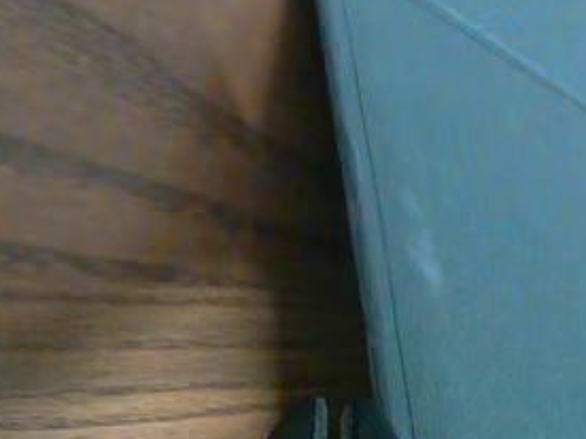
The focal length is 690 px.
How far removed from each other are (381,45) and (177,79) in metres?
0.046

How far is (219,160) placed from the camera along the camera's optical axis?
0.394 feet

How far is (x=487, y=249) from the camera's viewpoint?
152mm

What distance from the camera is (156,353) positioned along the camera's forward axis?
117mm

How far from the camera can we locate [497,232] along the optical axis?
157mm

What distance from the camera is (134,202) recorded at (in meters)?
0.110

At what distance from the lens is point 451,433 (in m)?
0.127

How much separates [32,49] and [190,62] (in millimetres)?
26

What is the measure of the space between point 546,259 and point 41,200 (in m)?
0.121

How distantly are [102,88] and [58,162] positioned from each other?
0.013m

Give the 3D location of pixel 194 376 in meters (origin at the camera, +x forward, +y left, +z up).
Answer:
(0.123, 0.017, -0.027)

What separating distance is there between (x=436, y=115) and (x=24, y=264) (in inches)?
3.49

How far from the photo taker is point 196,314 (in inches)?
4.79

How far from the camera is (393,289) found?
0.127m

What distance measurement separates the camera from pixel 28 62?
95 millimetres

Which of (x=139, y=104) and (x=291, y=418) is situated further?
(x=139, y=104)

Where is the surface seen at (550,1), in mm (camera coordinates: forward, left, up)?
(185, -72, 61)

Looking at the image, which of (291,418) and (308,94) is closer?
(291,418)

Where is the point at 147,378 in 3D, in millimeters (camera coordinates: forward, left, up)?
(117, 24, -26)

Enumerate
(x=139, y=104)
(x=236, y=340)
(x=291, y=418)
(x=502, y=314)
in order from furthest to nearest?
1. (x=502, y=314)
2. (x=236, y=340)
3. (x=139, y=104)
4. (x=291, y=418)

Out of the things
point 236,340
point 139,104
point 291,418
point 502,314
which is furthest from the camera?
point 502,314

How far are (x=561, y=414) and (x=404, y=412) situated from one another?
2.10 inches
